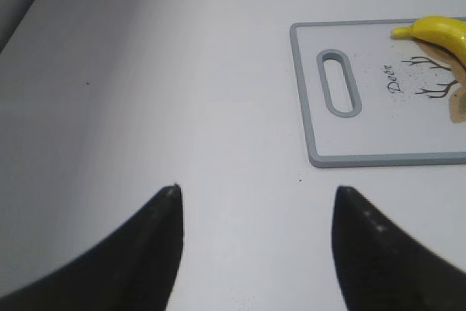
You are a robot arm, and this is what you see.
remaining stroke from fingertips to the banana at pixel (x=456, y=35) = 36.7 centimeters
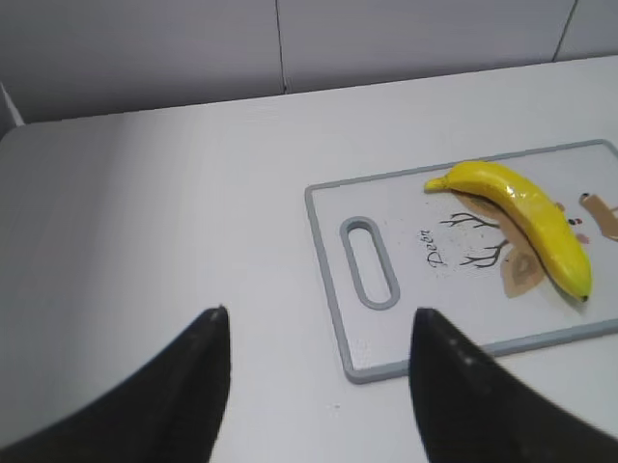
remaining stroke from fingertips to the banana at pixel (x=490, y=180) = 37.0 centimeters
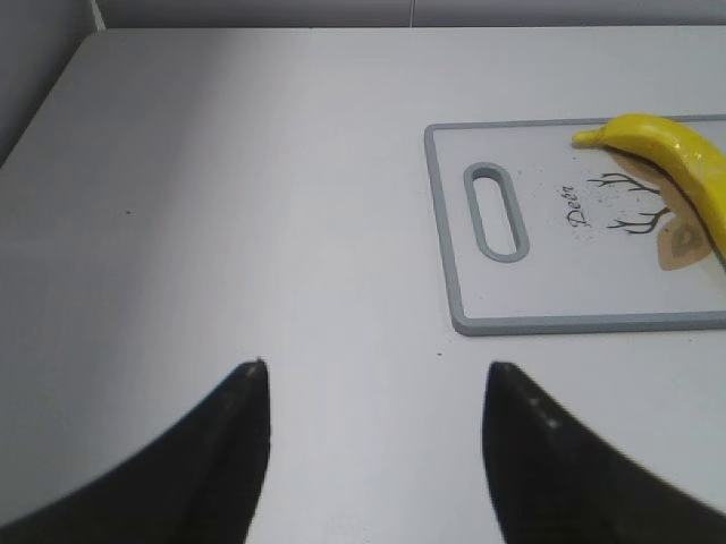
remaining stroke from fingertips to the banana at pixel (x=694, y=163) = 34.2 centimeters
